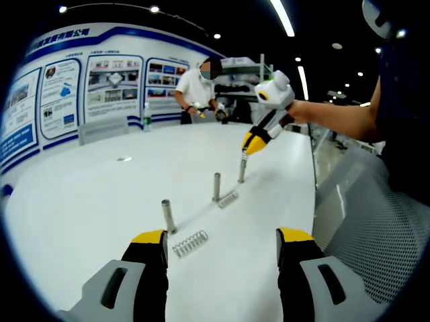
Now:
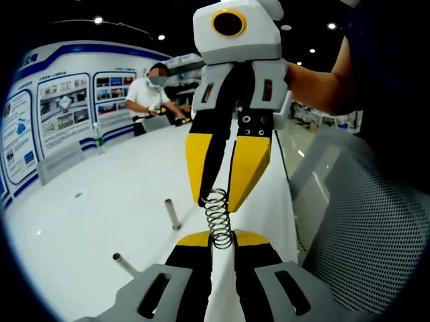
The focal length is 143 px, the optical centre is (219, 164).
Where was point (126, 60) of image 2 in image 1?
[180, 52]
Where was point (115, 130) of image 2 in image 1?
[162, 115]
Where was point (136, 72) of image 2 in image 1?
[189, 64]
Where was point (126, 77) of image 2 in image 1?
[179, 68]
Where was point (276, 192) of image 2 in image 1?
[303, 195]
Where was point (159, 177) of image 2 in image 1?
[204, 161]
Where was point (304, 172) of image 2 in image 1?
[329, 185]
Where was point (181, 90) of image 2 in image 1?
[230, 91]
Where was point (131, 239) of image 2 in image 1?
[171, 201]
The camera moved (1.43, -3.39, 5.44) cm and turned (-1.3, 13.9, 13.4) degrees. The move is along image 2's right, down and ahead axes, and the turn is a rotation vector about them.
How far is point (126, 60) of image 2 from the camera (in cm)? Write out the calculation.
Match in image 1: (180, 52)
Lens distortion: too large to triangulate
Depth by eye: about 165.2 cm
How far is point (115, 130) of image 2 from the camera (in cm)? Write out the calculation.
Match in image 1: (162, 115)
Lens distortion: too large to triangulate
Depth by eye: about 190.4 cm
